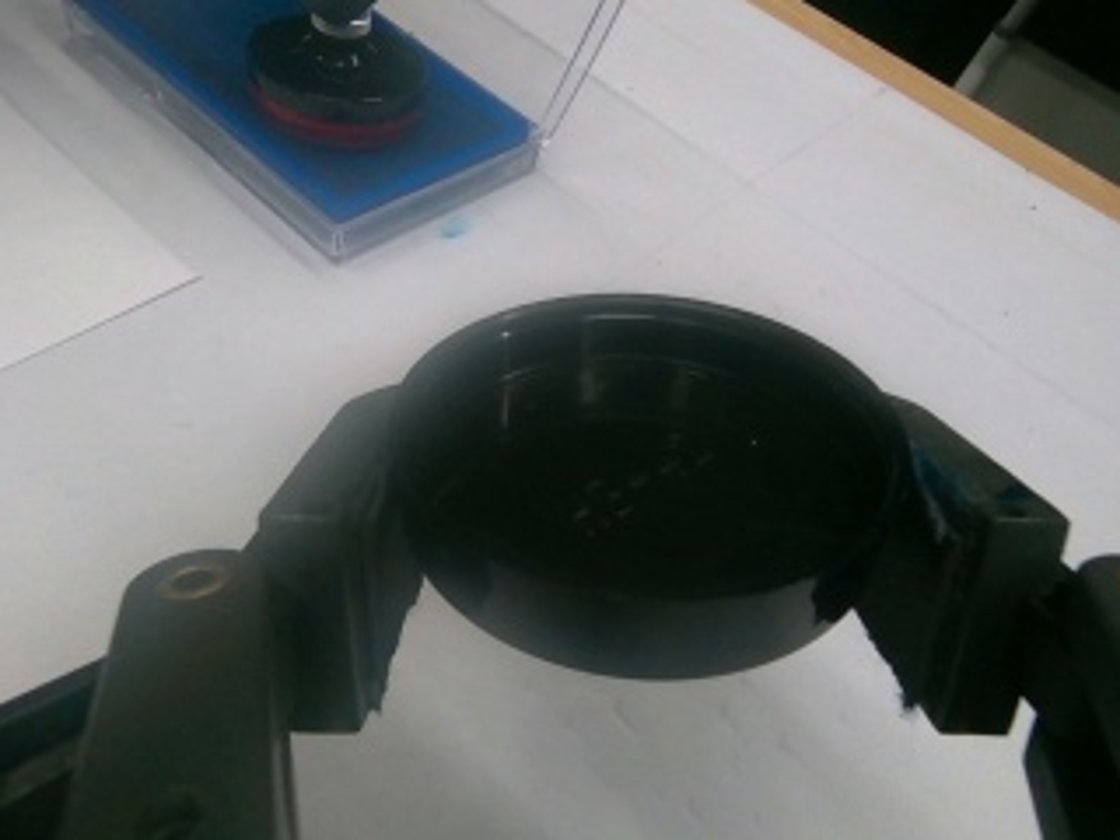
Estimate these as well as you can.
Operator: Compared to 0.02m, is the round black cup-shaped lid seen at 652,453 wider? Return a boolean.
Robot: True
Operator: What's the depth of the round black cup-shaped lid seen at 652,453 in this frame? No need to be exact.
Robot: About 0.11m.
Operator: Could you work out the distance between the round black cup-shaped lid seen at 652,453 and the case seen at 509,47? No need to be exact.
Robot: About 0.26m.
